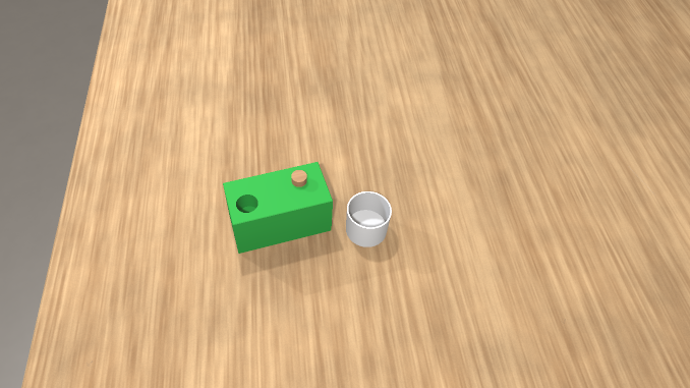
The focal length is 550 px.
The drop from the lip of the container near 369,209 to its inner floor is 24 mm.
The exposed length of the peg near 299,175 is 6 mm.
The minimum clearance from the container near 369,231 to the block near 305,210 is 11 mm.
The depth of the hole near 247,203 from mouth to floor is 16 mm.
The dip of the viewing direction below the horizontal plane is 55 deg.
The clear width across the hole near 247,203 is 17 mm.
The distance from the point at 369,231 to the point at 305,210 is 52 mm.
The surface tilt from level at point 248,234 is 90 deg.
